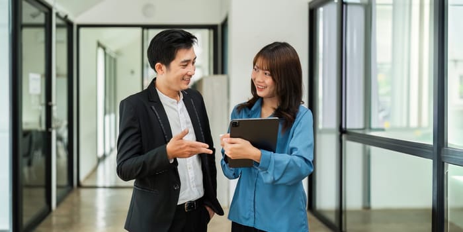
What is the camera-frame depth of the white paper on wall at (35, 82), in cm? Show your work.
Opposite edges: (34, 73), (34, 94)
True size parallel to the image plane ~ 21.3 cm
Size in the image = 94 - 73 = 21 px
Focal length ~ 510 px
Depth = focal length * true size / size in the image = 510 * 21.3 / 21 = 517.3 cm
